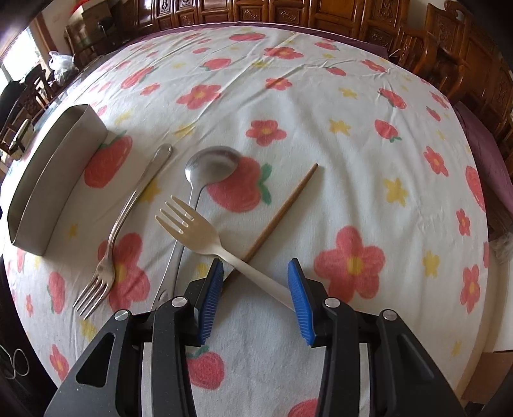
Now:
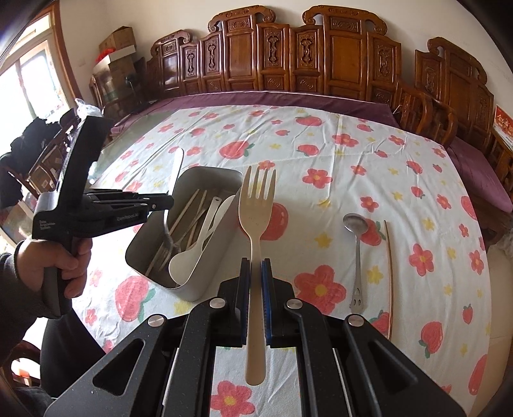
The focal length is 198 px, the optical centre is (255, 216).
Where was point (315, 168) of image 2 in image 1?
[206, 84]
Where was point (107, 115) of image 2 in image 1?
[79, 61]
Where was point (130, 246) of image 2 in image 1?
[12, 202]
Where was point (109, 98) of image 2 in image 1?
[83, 44]
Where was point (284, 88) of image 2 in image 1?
[261, 19]
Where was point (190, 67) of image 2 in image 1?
[164, 3]
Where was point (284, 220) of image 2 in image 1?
[122, 159]
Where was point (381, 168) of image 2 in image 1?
[326, 86]
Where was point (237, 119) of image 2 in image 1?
[166, 45]
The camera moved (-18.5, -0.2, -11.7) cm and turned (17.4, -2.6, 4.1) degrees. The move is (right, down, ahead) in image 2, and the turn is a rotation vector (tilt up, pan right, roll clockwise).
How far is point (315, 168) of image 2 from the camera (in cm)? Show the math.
Match in image 1: (206, 84)
Lens distortion: too large to triangulate
Estimated depth ≈ 37.7 cm
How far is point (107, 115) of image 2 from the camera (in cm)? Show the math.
Match in image 1: (79, 61)
Lens distortion: too large to triangulate
Estimated depth ≈ 118.7 cm
